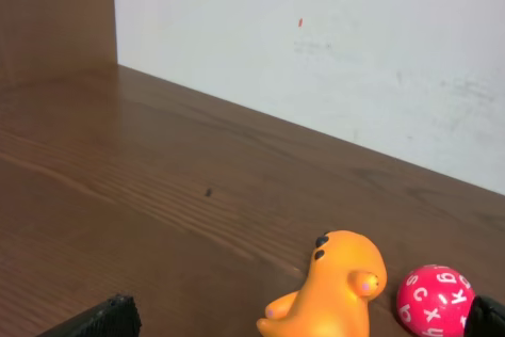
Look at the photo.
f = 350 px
Should a rope on the red lettered ball located at column 435, row 291 be pulled rightwards to centre it in the frame?
[A] no
[B] yes
[A] no
Shove the red lettered ball located at column 435, row 291 away from the orange toy located at column 316, row 324: does it go left or right in this picture?
[A] left
[B] right
[B] right
